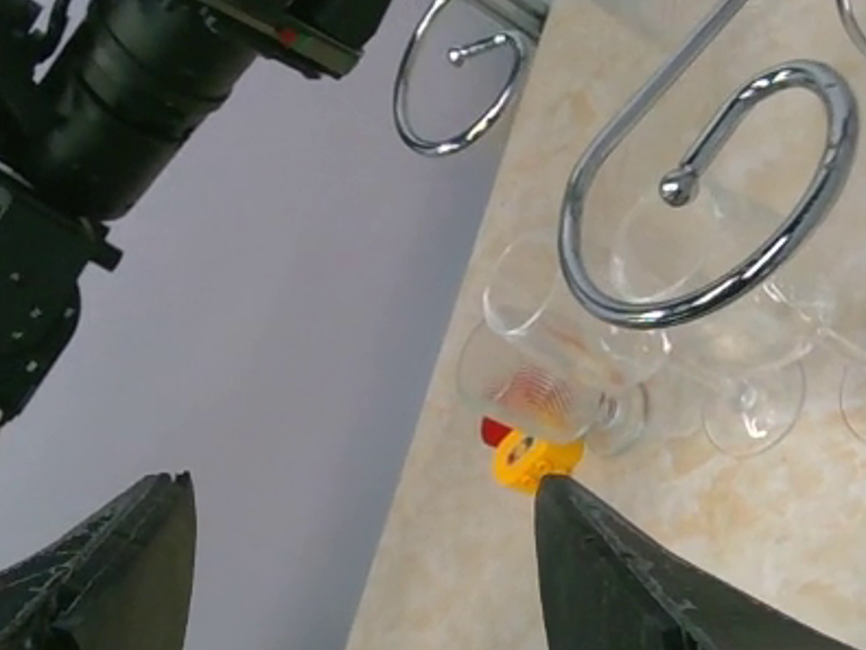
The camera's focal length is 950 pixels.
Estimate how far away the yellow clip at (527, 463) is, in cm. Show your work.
Real span ≈ 5.4 cm
Endpoints: (496, 459), (571, 470)
Span in pixels = √((571 - 496)² + (470 - 459)²) = 76 px
Distance = focal length · real span / span in pixels = 950 · 5.4 / 76 = 67.5 cm
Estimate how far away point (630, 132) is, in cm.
74.8
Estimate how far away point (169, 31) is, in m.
0.321
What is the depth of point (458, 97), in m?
0.962
